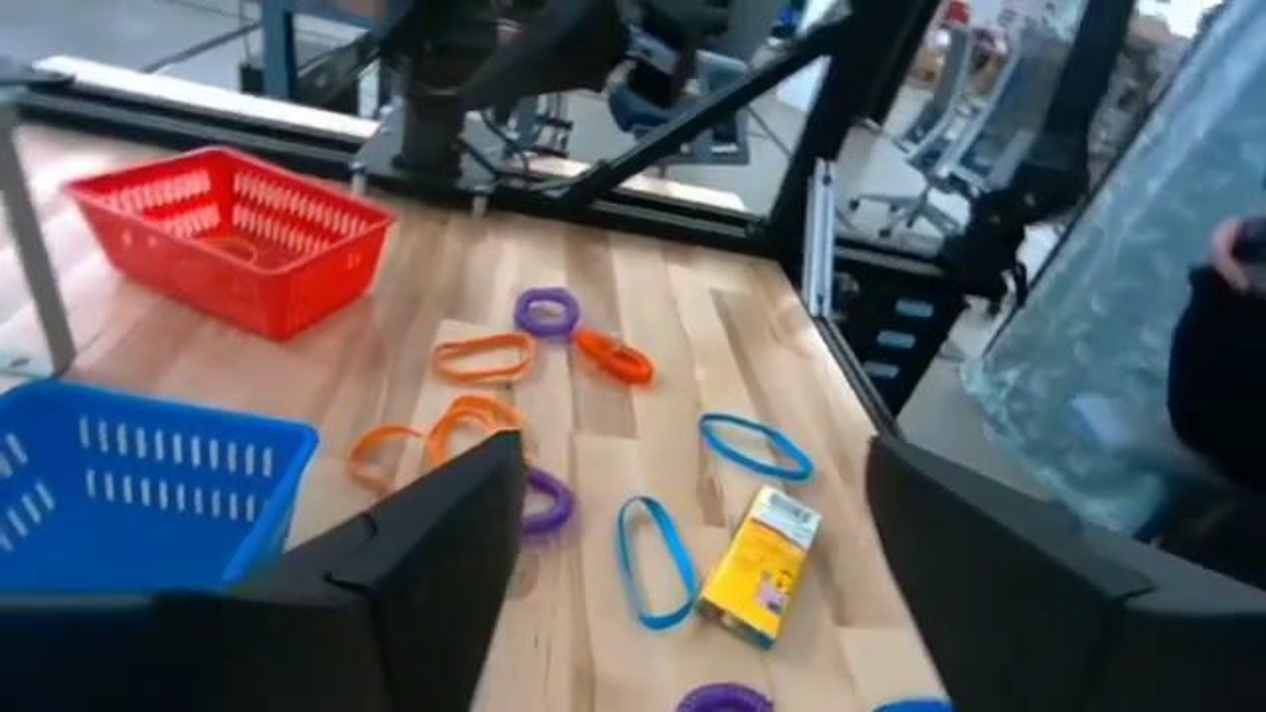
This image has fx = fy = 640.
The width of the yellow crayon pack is 3.7 centimetres.
